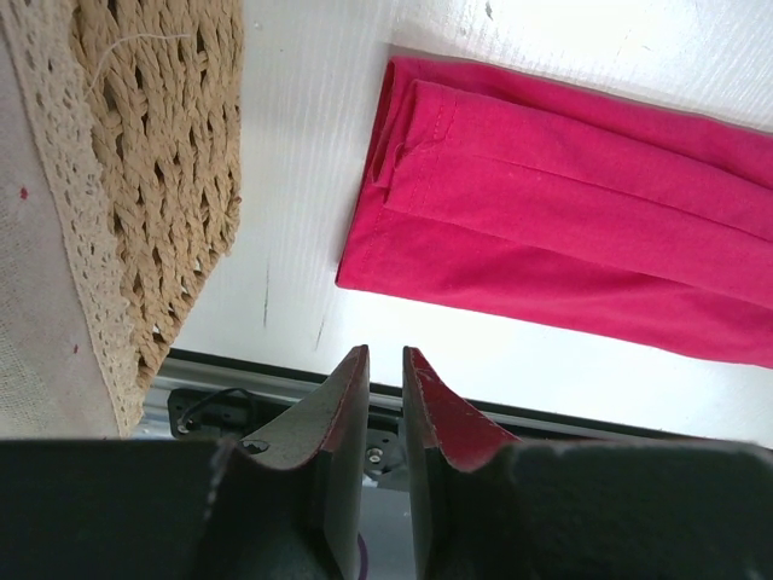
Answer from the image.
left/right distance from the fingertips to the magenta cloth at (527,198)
I'd say 0.074 m to the right.
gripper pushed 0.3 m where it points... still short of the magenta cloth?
Nope.
